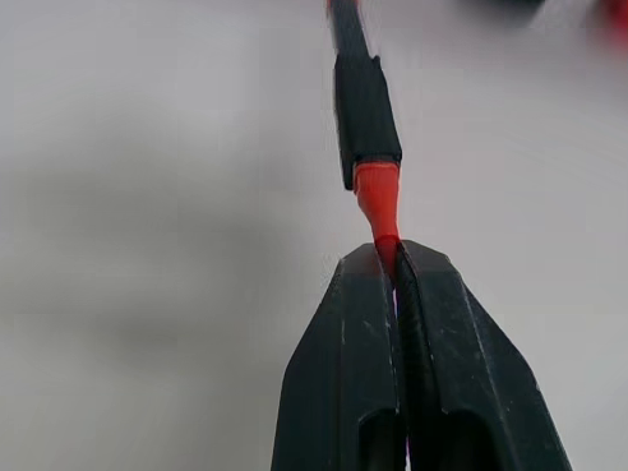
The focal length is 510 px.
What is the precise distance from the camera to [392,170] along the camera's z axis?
0.111 metres

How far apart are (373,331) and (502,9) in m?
0.333

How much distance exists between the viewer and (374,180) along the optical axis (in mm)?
109

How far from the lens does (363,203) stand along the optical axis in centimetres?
10.8

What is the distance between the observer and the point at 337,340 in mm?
67

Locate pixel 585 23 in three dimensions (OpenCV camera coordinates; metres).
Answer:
(0.195, -0.153, 0.343)

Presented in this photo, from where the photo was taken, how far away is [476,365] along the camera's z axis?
63 millimetres

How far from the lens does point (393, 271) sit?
0.295ft

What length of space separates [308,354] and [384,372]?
1.1 centimetres

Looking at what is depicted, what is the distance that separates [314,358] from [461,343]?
0.019m

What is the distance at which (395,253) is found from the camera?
0.093m

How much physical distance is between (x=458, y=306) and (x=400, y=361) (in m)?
0.012

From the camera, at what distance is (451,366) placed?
2.47 inches

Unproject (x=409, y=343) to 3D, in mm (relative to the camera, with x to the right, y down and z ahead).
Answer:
(13, 15, 71)

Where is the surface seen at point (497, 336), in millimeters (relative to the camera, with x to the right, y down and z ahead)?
(25, 14, 68)

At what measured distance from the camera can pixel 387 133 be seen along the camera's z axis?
0.117 meters
